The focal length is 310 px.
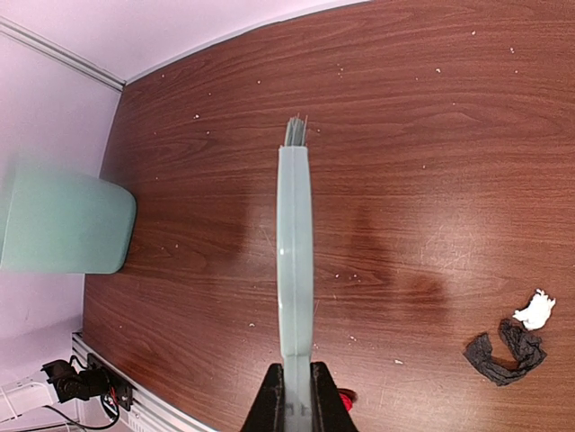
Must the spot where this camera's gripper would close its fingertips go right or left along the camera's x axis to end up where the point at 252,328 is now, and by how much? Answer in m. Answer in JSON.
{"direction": "left", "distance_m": 0.054}

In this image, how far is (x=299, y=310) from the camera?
0.08 meters

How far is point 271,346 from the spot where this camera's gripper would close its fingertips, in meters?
0.31

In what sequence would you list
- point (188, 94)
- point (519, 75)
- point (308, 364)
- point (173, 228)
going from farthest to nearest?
1. point (188, 94)
2. point (173, 228)
3. point (519, 75)
4. point (308, 364)

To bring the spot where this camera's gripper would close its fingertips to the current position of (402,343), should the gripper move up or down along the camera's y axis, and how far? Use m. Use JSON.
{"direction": "down", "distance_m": 0.088}

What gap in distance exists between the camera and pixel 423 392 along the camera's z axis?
27.7 cm

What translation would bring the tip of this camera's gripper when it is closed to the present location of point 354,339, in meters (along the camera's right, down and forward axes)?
(0.071, 0.091, 0.236)

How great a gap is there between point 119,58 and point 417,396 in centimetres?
91.9

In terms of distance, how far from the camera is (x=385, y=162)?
349 millimetres

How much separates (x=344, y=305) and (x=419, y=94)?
27.6 centimetres

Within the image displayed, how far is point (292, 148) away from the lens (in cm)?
10.6

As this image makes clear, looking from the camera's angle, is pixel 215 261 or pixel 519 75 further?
pixel 215 261

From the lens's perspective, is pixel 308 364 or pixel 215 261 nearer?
pixel 308 364

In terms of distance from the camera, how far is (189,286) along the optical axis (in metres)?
0.46

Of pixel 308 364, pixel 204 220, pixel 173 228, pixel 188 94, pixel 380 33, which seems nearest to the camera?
pixel 308 364

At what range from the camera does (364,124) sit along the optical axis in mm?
370

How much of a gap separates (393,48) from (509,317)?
371 mm

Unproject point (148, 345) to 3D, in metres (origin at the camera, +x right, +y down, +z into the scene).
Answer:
(-0.265, 0.243, 0.487)

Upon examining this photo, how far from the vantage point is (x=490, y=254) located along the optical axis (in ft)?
0.90

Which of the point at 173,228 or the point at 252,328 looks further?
the point at 173,228

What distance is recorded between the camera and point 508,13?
0.29 m

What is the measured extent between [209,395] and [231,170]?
1.163 feet

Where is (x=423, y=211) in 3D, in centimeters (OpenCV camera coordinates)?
(14.7, -0.2, 31.8)

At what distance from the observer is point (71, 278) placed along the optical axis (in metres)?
0.63

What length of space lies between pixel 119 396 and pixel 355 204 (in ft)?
2.03

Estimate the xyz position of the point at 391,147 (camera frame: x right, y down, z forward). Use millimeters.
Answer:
(120, -80, 349)

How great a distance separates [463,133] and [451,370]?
267 millimetres
